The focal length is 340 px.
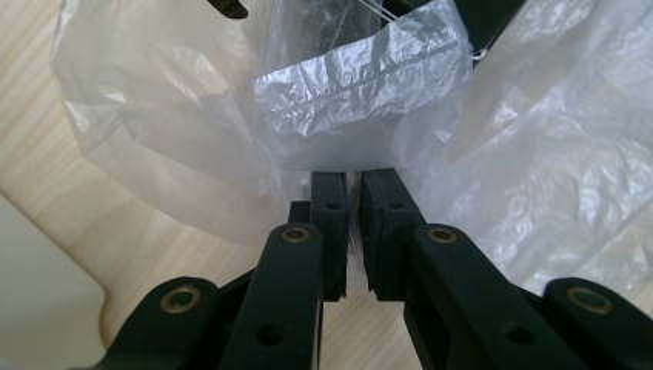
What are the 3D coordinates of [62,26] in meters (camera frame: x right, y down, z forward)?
(-0.106, -0.063, 0.133)

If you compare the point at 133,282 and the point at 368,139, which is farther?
the point at 133,282

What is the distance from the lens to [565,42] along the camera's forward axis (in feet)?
0.362

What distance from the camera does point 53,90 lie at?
13.0 centimetres

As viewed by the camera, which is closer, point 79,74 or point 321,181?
point 321,181

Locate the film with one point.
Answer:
[362,99]

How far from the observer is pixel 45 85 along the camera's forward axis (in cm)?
13.0

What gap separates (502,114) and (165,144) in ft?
0.380

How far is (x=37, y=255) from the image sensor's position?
109 millimetres

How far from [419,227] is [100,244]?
11.5 cm

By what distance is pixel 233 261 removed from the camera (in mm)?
120

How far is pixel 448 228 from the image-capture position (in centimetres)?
7.5

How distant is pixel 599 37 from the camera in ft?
0.379

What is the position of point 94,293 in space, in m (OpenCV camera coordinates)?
(-0.080, 0.037, 0.114)

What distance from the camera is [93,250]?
122 mm

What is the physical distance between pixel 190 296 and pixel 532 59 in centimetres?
12.3

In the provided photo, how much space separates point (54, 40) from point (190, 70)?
0.219 feet
